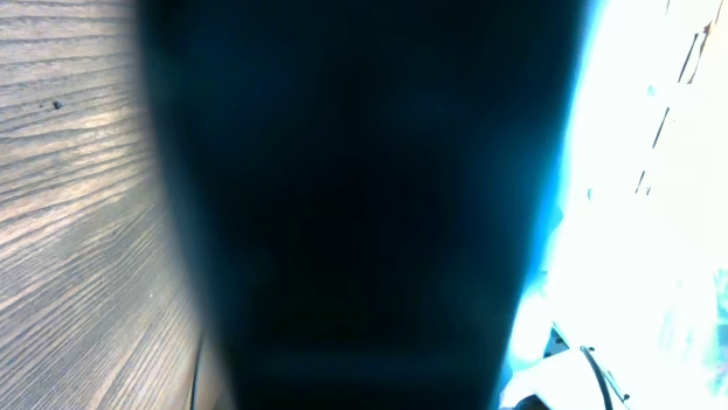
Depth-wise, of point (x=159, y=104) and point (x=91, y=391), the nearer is point (x=91, y=391).
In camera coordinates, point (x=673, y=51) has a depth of 80cm.
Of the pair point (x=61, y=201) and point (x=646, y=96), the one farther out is point (x=646, y=96).
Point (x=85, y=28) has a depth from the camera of 20cm.
